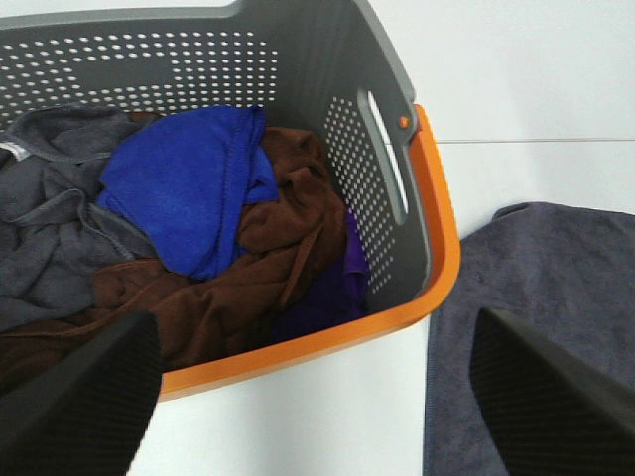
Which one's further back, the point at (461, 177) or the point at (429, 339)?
the point at (461, 177)
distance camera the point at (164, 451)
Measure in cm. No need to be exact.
40 cm
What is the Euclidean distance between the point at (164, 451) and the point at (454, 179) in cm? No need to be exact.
38 cm
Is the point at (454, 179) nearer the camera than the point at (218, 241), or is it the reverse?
the point at (218, 241)
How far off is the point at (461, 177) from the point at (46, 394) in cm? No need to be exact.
51 cm
